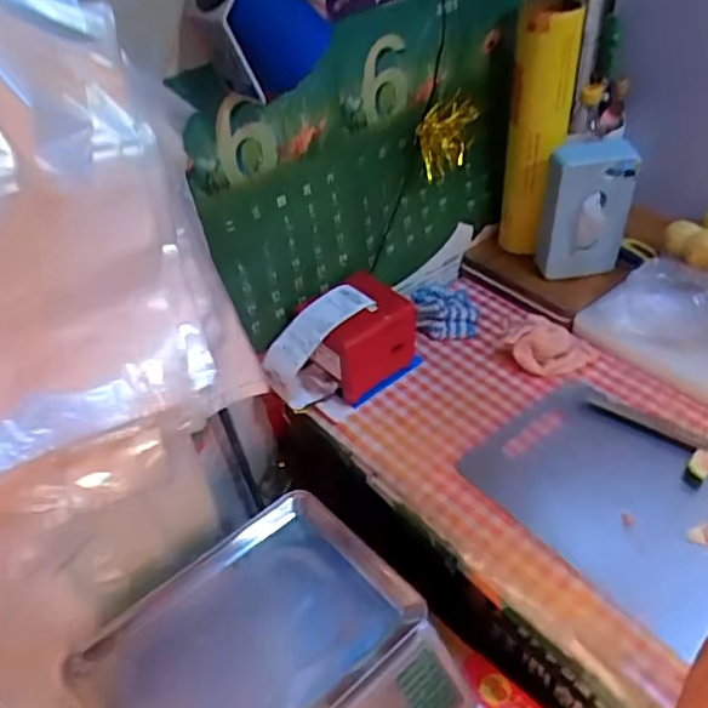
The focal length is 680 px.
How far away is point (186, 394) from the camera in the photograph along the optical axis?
0.481m

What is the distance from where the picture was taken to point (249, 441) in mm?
976

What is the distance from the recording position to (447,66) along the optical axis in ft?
2.849

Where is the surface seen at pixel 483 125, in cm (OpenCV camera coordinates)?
(18.7, -33.1, 98.5)

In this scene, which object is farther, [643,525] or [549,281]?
[549,281]

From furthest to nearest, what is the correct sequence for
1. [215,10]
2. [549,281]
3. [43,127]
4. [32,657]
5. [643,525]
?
[549,281], [643,525], [32,657], [215,10], [43,127]

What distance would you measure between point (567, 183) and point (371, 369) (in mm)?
369

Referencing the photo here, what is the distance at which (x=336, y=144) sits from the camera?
0.827 metres

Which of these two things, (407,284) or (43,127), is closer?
(43,127)

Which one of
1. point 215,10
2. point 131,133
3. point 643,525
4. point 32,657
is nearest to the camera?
point 131,133

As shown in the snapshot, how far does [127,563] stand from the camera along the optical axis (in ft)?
2.531

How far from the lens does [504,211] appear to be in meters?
1.083

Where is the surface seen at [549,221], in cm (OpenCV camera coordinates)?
(28.2, -19.1, 97.8)

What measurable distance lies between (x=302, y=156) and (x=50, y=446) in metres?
0.509

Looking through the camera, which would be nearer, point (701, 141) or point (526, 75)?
point (526, 75)

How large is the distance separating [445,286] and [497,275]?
0.085m

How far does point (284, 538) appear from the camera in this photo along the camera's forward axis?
82.3cm

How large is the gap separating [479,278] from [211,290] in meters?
0.600

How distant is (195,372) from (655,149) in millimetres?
869

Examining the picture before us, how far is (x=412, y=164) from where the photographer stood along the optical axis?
0.950m

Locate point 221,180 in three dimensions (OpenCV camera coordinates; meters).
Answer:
(-0.151, -0.198, 0.771)

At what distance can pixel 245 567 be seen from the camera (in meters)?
0.803

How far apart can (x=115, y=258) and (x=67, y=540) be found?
1.244ft
